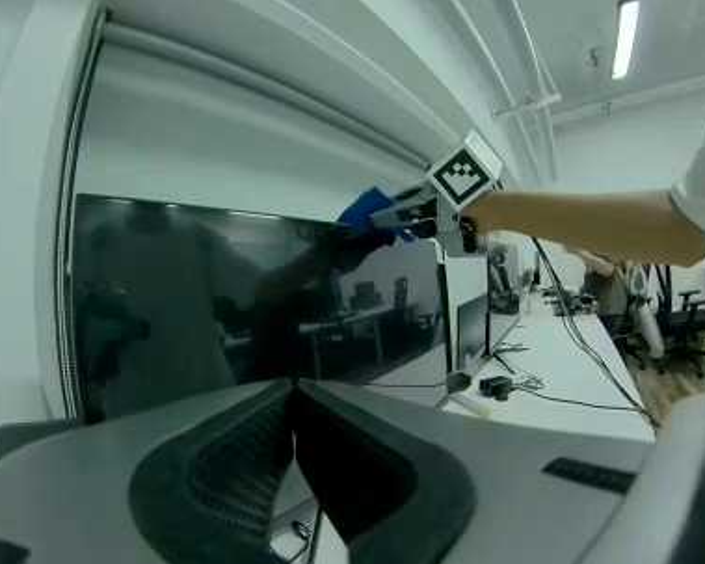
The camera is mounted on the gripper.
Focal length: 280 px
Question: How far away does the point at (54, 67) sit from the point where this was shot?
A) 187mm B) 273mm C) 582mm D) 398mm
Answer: A) 187mm

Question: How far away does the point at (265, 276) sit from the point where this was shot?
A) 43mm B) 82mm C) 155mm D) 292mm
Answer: D) 292mm

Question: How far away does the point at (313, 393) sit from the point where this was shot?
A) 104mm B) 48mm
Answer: A) 104mm

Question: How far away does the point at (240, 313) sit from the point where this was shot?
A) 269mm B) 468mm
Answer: A) 269mm

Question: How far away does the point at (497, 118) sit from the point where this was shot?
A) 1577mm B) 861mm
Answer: A) 1577mm

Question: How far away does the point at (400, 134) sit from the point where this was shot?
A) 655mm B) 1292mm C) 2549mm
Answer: B) 1292mm

